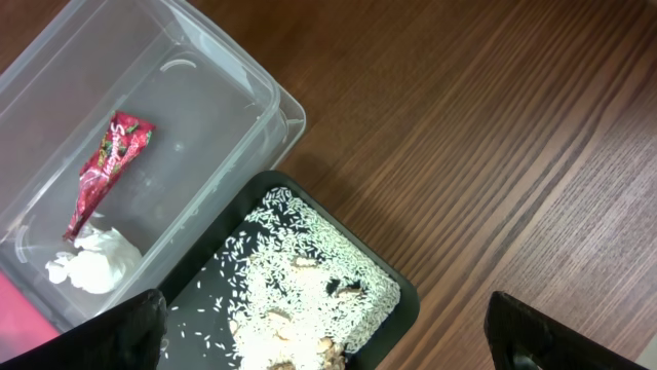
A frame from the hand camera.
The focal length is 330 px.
> What depth would a depth sensor at the camera report for the spot at x=454, y=67? [inches]
13.3 inches
> Give me the range from the camera to the spot at x=102, y=133. [inches]
13.7 inches
> Quick one: the spot at x=112, y=178 nearer the lens than the spot at x=219, y=189? Yes or no?
no
